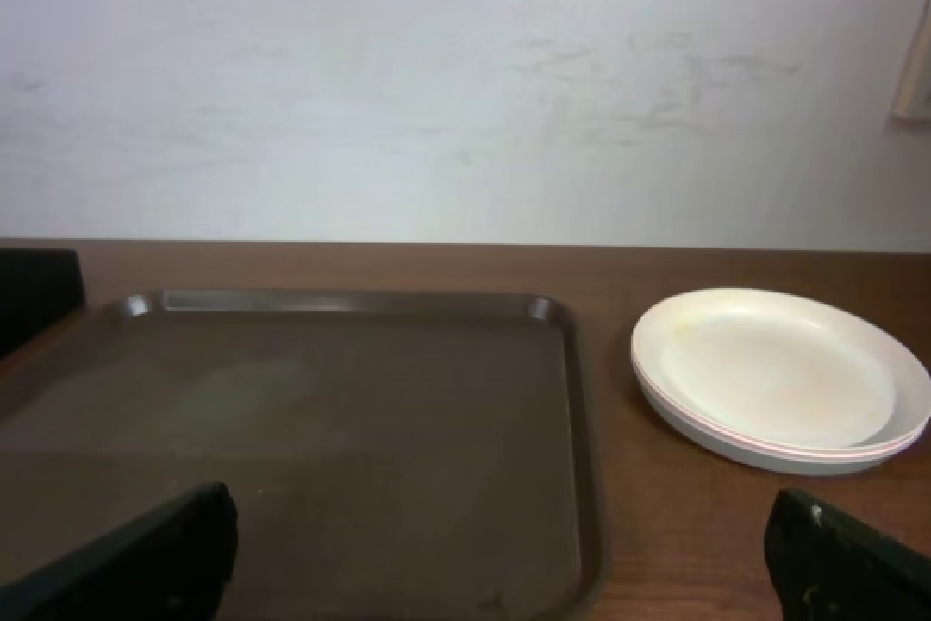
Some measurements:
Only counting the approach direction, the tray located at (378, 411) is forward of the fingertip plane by 24.1cm.
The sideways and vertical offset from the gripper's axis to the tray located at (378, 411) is 8.2cm left and 14.8cm down.
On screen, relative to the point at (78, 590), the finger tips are higher.
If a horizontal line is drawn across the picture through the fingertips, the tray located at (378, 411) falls above it.
